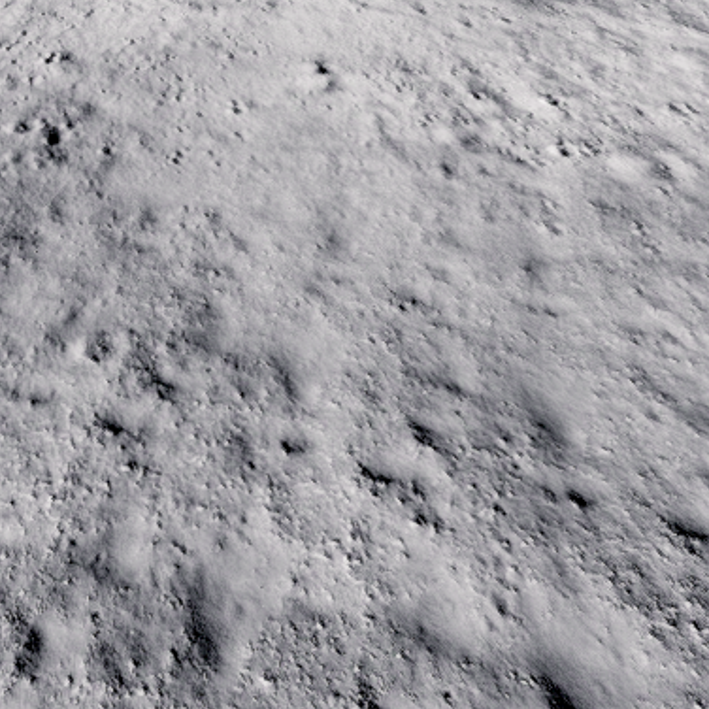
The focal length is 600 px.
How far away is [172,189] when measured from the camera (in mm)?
13651

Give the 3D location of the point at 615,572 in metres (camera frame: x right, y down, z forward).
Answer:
(3.25, 2.73, 7.92)

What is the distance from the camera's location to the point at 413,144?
15.8m

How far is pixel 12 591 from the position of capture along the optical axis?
7122mm

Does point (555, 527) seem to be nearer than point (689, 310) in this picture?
Yes

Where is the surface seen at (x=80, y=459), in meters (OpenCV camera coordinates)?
(-4.01, 1.52, 8.52)

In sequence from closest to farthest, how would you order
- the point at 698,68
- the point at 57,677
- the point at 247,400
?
the point at 57,677
the point at 247,400
the point at 698,68

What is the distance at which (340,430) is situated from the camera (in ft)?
30.3

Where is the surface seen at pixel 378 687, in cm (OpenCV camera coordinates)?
(23, 363, 670)

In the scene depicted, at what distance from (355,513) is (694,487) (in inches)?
190

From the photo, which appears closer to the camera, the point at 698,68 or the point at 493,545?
the point at 493,545

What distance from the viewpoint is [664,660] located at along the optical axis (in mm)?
7167

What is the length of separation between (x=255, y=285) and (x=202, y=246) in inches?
66.8

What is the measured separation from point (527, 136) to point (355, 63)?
250 inches

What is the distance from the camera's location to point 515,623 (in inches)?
289

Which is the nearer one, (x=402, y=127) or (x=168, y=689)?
(x=168, y=689)

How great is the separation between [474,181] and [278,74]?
7671 millimetres

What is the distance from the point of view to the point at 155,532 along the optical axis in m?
7.82

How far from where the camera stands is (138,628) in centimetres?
694

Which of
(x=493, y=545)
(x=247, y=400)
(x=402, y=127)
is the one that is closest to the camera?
(x=493, y=545)

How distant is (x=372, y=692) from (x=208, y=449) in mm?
3918

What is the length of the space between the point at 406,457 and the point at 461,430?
103 cm

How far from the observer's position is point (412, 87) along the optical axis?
18016 millimetres
